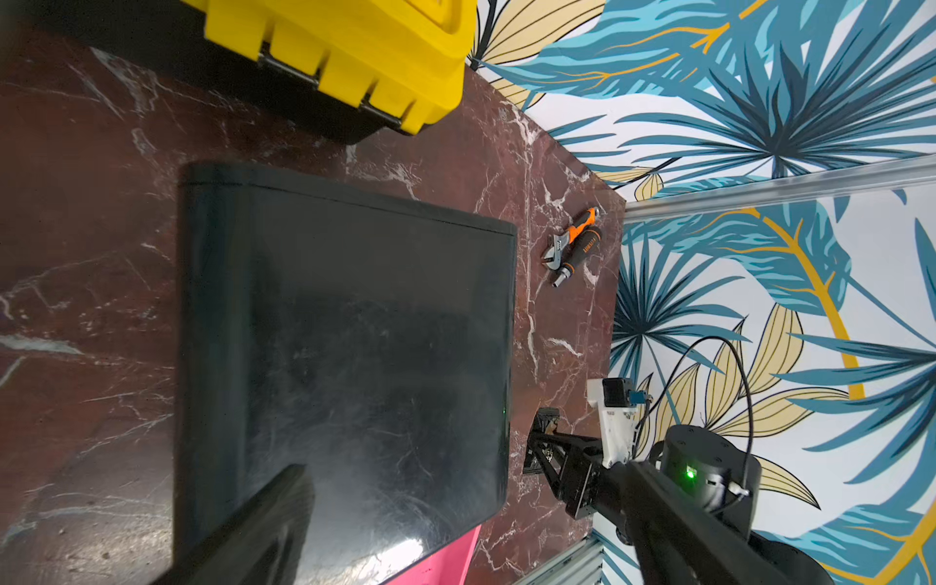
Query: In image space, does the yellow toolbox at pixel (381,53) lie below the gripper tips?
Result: No.
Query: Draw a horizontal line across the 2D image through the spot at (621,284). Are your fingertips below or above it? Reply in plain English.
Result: In the 2D image, the fingertips are below the spot at (621,284).
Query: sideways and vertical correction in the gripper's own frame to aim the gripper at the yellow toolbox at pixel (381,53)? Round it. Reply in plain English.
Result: In the end effector's frame, pointing the fingers straight at the yellow toolbox at pixel (381,53) calls for a shift of 5 centimeters to the left and 12 centimeters up.
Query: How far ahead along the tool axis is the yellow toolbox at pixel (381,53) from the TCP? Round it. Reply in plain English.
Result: The yellow toolbox at pixel (381,53) lies ahead of the gripper tips, along the gripper axis, by 16 centimeters.
